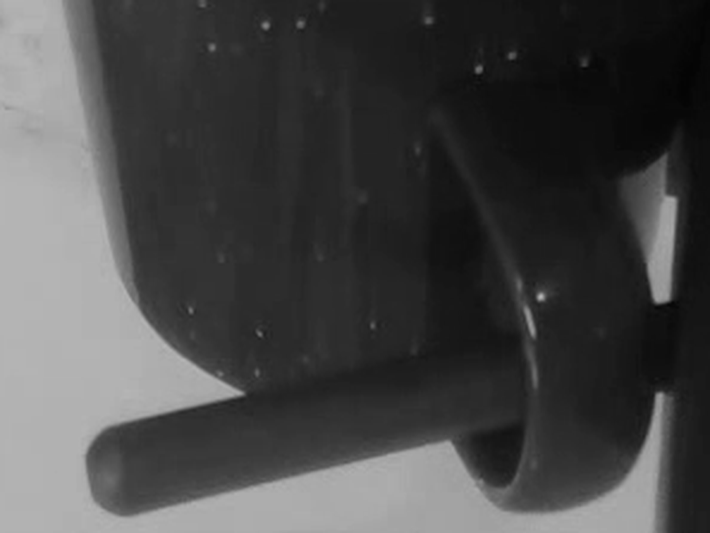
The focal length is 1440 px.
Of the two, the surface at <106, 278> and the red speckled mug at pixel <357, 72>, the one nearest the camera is the red speckled mug at pixel <357, 72>.
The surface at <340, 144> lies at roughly seventeen centimetres from the camera.
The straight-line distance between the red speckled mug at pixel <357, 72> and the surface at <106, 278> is twenty-four centimetres.
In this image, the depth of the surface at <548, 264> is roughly sixteen centimetres.
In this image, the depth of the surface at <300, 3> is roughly sixteen centimetres.
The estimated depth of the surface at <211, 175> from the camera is eighteen centimetres.
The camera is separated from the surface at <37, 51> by thirty-five centimetres.
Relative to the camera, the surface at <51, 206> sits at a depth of thirty-eight centimetres.
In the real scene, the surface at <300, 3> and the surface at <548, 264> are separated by four centimetres, point to point.
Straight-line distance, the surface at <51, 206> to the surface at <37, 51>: five centimetres.
